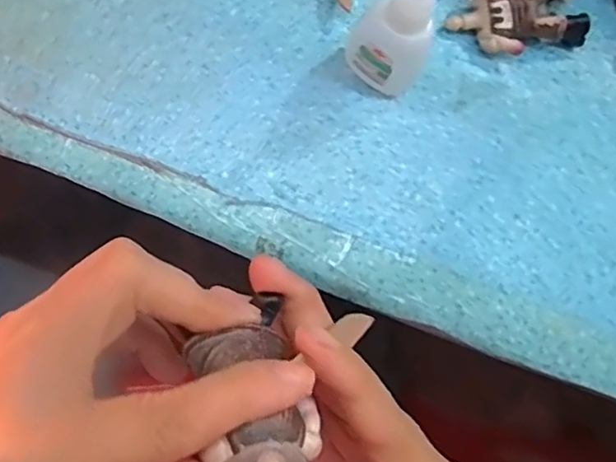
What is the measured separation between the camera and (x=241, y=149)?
26.4 centimetres

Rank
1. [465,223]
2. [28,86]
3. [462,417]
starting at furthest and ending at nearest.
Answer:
[462,417]
[465,223]
[28,86]

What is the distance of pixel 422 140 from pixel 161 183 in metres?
0.122

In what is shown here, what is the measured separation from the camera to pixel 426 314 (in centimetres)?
27.7

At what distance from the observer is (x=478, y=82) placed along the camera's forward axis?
0.934 ft

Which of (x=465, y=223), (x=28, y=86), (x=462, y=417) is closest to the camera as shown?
(x=28, y=86)

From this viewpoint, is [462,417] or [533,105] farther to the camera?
[462,417]

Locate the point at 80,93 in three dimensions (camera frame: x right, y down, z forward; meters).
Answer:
(-0.106, -0.063, 0.250)

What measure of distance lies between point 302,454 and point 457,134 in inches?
6.71

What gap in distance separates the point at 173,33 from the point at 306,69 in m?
0.066

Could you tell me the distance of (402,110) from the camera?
0.914 ft

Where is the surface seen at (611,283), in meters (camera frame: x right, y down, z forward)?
(0.129, 0.019, 0.292)

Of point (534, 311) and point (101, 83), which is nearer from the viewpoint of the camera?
point (101, 83)

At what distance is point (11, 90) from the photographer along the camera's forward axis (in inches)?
9.59

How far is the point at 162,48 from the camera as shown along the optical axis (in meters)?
0.259

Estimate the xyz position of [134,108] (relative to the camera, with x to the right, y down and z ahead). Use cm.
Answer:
(-8.1, -5.7, 25.5)

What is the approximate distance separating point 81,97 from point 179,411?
162mm

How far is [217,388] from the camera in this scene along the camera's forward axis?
154 mm

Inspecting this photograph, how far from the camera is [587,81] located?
0.970 ft

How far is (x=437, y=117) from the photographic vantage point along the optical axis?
0.281 m

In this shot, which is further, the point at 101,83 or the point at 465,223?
the point at 465,223

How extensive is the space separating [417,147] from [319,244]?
65 mm

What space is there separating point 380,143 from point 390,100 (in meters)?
0.021
